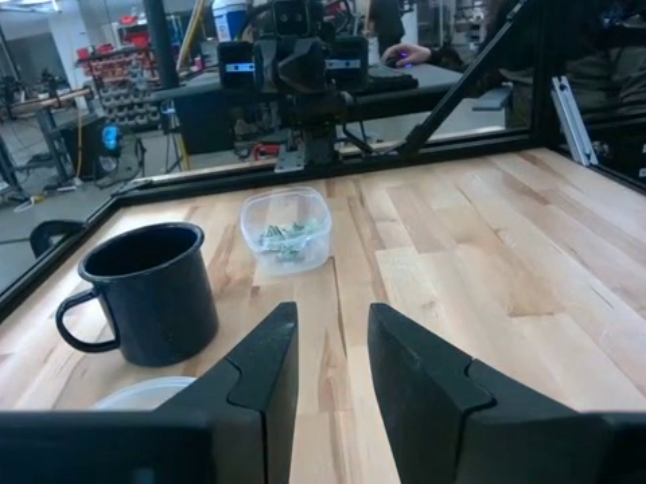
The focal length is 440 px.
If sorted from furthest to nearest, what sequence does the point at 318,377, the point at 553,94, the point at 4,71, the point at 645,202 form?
the point at 4,71, the point at 553,94, the point at 645,202, the point at 318,377

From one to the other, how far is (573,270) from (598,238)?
0.171ft

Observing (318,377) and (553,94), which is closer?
(318,377)

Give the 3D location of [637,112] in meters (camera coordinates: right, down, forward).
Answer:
(0.519, -0.215, 0.754)

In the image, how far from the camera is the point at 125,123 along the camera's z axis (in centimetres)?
319.5

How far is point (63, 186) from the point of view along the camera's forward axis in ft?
9.735

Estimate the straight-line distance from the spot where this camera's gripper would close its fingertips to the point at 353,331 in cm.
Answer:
19.9

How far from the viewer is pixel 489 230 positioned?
0.388 metres

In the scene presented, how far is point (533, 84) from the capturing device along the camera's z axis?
0.667 m

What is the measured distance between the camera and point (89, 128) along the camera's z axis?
296.3 cm

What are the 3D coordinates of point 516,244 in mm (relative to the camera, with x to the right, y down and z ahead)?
(157, 2, 367)

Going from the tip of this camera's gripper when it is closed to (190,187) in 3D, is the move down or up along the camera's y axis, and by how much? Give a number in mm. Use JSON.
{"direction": "up", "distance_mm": 90}

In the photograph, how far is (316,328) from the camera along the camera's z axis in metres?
0.310

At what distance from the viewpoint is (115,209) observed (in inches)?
21.30

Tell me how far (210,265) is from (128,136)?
10.749 ft

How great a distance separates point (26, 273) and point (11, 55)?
3526mm

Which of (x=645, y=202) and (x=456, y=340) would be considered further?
(x=645, y=202)

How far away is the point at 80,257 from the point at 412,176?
0.374 m

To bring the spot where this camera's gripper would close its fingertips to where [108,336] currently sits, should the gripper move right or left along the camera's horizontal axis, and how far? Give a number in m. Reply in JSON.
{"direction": "left", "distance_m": 0.171}

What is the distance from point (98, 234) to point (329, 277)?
0.300 meters

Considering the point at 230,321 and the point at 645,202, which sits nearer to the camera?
the point at 230,321

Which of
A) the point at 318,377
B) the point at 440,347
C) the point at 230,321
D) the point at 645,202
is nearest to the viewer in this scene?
the point at 440,347

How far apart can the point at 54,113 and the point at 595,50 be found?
329.0 cm

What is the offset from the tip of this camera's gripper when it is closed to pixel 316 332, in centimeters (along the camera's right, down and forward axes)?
(-0.8, 4.4, 19.6)

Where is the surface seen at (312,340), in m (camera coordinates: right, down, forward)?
(-0.008, 0.068, 0.300)

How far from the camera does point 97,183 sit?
2.942 m

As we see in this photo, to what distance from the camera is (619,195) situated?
408mm
